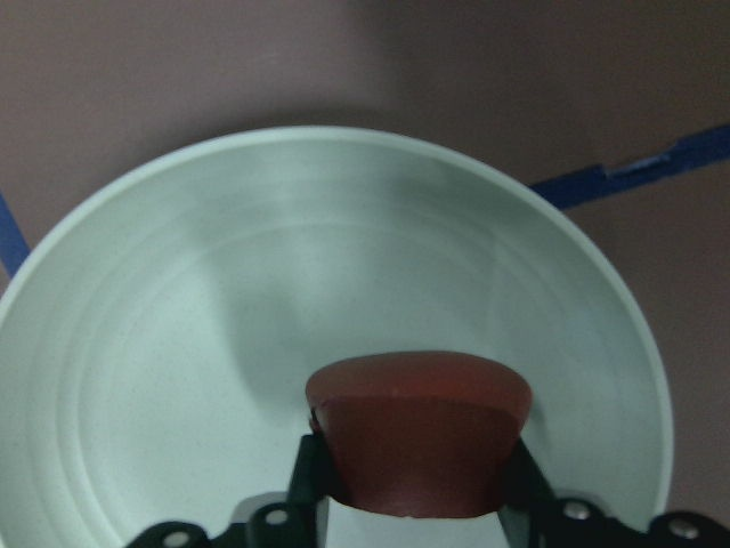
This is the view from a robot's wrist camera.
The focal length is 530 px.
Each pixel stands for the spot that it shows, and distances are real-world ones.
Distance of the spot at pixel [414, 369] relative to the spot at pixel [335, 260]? 4.2cm
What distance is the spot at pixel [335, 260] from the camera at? 16.2cm
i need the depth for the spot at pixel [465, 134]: 15.4cm
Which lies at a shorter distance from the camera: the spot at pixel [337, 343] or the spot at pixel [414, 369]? the spot at pixel [414, 369]
